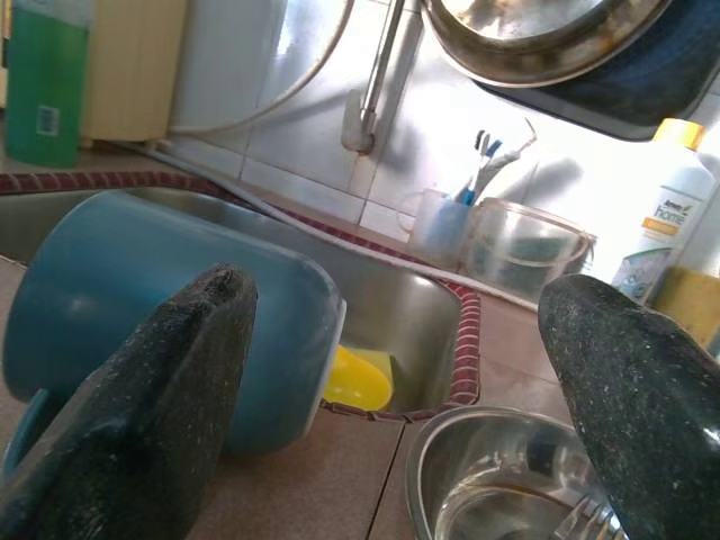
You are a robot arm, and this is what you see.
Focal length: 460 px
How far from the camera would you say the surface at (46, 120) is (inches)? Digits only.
16.7
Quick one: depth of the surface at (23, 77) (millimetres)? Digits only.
409
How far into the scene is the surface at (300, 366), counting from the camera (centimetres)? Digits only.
14.3
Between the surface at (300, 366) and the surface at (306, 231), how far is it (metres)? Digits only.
0.413
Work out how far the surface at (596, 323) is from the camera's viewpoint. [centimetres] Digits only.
8.1
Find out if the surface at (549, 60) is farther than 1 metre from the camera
No
